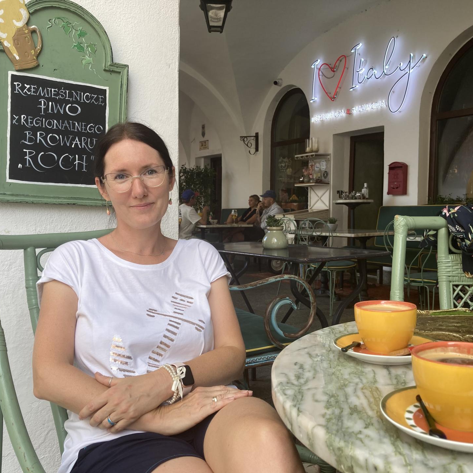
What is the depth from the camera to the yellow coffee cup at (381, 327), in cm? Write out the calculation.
Edges: (355, 320), (416, 320)
Real span across the view ≈ 9.3 cm
Span in the image = 416 − 355 = 61 px
Focal length ≈ 460 px
Depth = focal length × real span ÷ span in the image = 460 × 9.3 ÷ 61 = 70.1 cm
